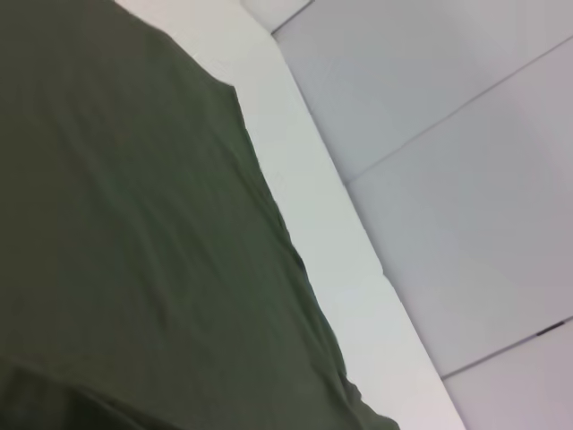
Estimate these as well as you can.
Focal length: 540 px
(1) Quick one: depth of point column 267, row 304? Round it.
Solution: 51 cm
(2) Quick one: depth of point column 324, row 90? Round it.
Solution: 109 cm
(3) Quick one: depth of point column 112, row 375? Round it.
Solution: 31 cm
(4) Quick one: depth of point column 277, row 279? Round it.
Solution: 55 cm
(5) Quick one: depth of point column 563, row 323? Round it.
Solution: 80 cm
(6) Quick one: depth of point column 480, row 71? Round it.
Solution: 93 cm
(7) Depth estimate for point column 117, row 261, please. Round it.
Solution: 36 cm
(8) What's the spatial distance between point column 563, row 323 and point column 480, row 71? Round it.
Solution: 43 cm
